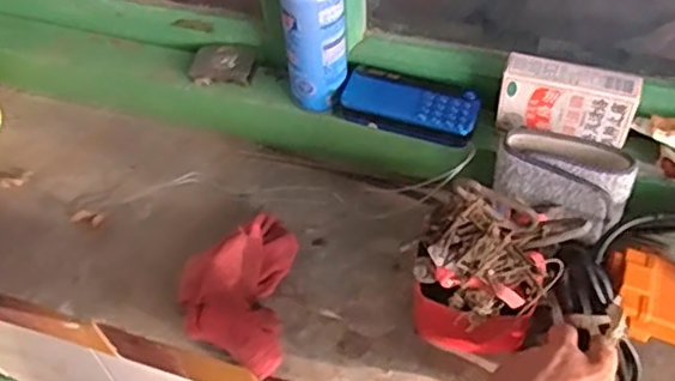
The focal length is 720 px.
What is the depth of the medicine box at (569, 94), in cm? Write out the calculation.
Edges: (499, 88), (636, 113)
Physical span parallel to the image plane: about 11.6 cm
Apparent span = sqrt((636 - 499)^2 + (113 - 88)^2) = 139 px
Distance = focal length * physical span / apparent span = 720 * 11.6 / 139 = 60.1 cm
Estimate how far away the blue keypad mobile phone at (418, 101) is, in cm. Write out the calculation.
Edges: (342, 89), (476, 122)
Physical span parallel to the image plane: about 12.3 cm
Apparent span = sqrt((476 - 342)^2 + (122 - 89)^2) = 138 px
Distance = focal length * physical span / apparent span = 720 * 12.3 / 138 = 64.2 cm
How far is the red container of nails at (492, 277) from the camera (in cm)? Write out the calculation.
Edges: (515, 202), (449, 350)
Physical span parallel to the image plane: about 12.5 cm
Apparent span = sqrt((515 - 449)^2 + (350 - 202)^2) = 162 px
Distance = focal length * physical span / apparent span = 720 * 12.5 / 162 = 55.6 cm
